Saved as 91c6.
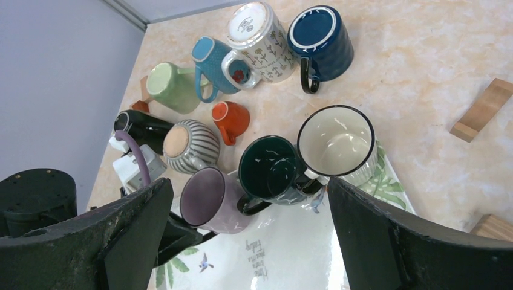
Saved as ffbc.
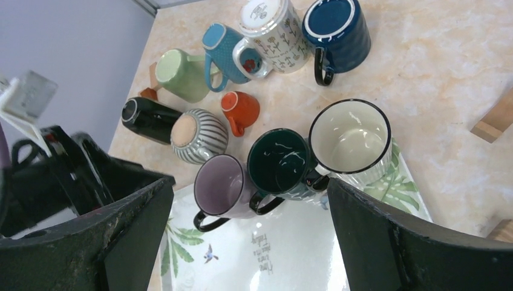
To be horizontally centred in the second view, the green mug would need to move right.
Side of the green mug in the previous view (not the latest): left.
